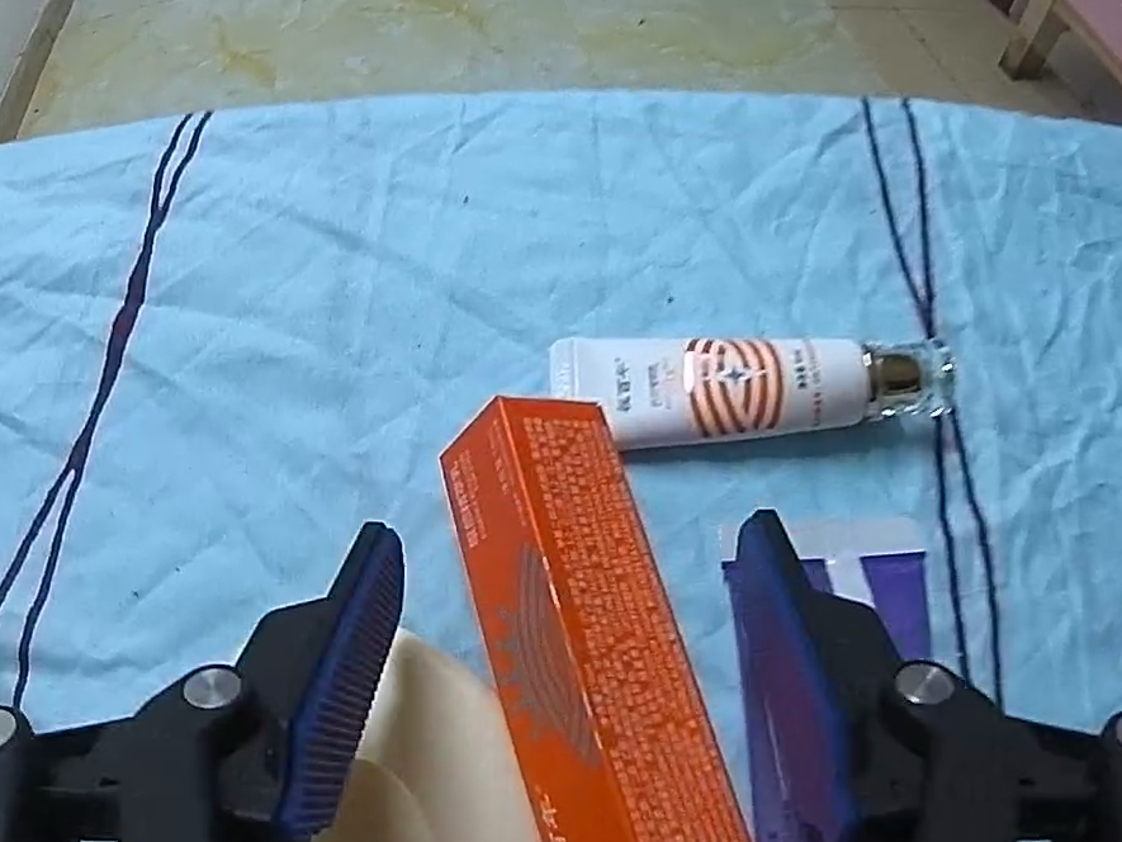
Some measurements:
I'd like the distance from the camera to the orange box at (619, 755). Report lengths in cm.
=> about 10.3 cm
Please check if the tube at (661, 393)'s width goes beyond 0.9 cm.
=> yes
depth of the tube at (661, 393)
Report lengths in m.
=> about 0.162 m
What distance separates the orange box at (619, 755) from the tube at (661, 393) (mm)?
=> about 78 mm
